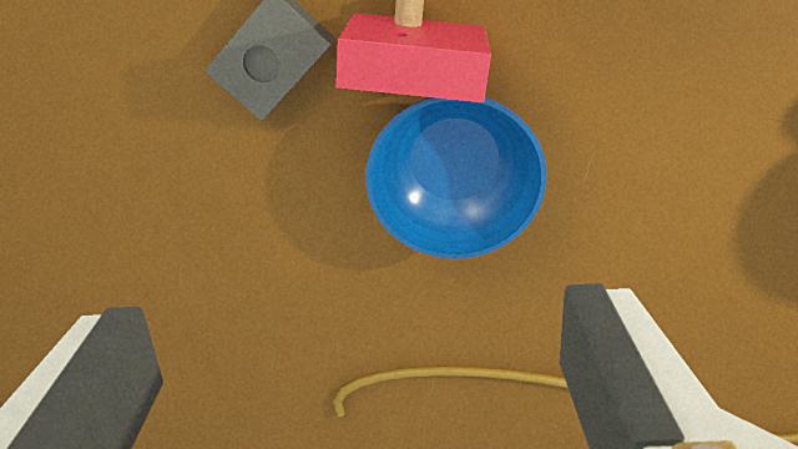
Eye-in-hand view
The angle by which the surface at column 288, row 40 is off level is 0°.
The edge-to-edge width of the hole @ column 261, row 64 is 0.8 inches.
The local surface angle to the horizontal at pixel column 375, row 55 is 0°.
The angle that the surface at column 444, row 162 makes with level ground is 0°.
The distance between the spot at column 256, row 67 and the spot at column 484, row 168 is 5.7 inches.
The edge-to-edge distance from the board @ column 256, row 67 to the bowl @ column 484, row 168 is 2.0 inches.
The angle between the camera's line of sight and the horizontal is 61°.
